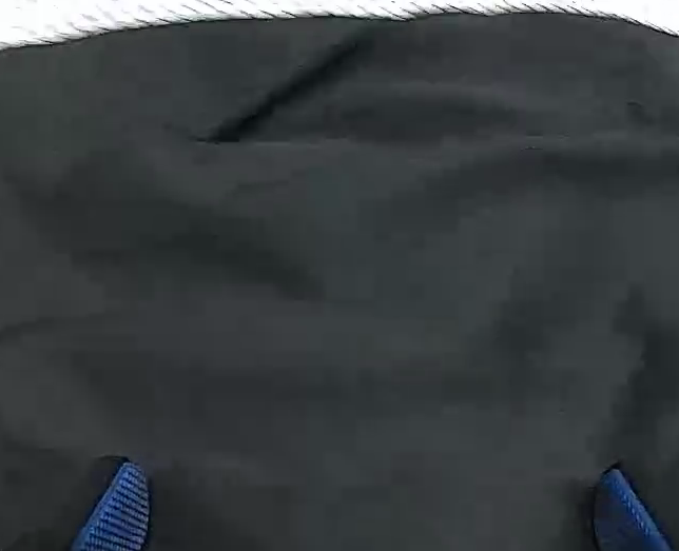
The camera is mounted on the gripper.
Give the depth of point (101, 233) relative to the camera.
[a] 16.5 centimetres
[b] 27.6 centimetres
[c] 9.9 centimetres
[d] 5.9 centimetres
[a] 16.5 centimetres
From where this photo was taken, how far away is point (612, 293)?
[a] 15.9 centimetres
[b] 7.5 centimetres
[a] 15.9 centimetres
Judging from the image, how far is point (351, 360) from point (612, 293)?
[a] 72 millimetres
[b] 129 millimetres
[a] 72 millimetres
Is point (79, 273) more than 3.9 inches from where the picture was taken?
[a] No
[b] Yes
[b] Yes
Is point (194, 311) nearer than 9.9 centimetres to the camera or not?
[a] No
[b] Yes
[a] No
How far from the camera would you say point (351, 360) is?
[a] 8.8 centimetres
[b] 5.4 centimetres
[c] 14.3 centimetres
[c] 14.3 centimetres
